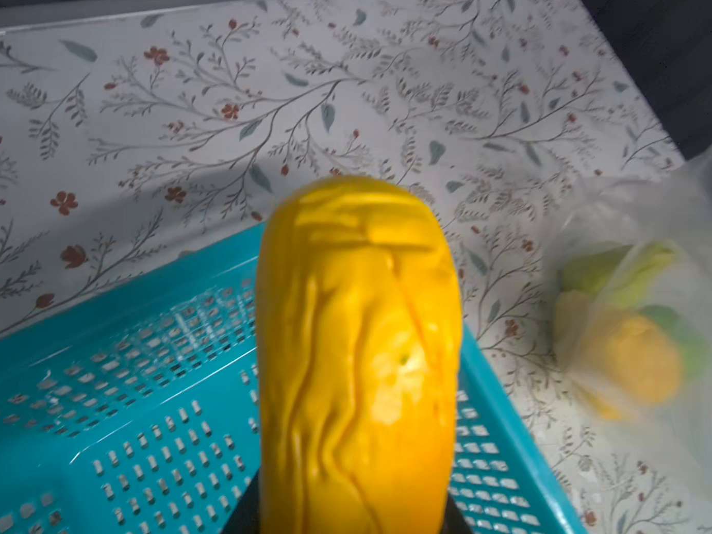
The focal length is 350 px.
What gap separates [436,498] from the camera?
6.3cm

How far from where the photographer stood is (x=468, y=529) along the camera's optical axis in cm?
6.9

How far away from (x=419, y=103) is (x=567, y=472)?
36.7 cm

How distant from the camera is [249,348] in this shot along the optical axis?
25.4 centimetres

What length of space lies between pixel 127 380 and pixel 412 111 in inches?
13.57

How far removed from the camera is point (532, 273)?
0.368 metres

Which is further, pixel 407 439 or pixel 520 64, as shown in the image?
pixel 520 64

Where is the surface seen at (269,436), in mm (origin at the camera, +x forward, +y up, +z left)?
(58, -28, 15)

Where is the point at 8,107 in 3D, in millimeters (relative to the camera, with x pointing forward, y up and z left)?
(252, 111, 259)

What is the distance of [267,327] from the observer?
62 millimetres

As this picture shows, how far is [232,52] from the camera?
1.084ft

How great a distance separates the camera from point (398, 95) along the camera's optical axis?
382mm

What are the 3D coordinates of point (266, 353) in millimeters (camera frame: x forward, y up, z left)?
(61, -15, 16)

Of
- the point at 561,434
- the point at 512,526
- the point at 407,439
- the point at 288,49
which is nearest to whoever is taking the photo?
the point at 407,439

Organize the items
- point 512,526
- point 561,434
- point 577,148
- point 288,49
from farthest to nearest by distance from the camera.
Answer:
point 577,148, point 288,49, point 561,434, point 512,526

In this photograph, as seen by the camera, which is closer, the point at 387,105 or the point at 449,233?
the point at 449,233

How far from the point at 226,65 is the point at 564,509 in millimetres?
400

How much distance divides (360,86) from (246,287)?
0.267 meters

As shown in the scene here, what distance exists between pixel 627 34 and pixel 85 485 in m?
0.847

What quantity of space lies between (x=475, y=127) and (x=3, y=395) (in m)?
0.435

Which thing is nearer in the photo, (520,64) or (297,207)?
(297,207)

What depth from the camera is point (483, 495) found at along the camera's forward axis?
23.4 centimetres

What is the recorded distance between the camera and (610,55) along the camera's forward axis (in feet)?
1.763
